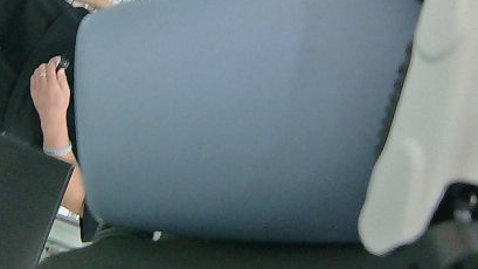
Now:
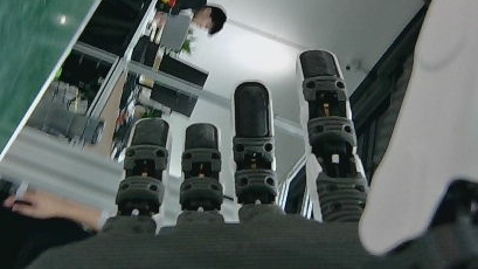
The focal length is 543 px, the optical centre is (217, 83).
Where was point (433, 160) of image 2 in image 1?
on the gripper
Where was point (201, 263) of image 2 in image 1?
on the gripper
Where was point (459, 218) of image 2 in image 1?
on the gripper
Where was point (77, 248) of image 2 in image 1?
on the gripper
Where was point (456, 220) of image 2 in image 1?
on the gripper
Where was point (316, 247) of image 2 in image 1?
on the gripper
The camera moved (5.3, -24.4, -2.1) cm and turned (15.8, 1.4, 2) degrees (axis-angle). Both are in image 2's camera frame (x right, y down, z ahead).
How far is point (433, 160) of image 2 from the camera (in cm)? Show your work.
Same point in image 1: it moves with the camera, so can't triangulate
Estimated depth ~ 7.7 cm
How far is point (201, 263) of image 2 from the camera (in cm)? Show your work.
Same point in image 1: it moves with the camera, so can't triangulate
Estimated depth ~ 8.7 cm
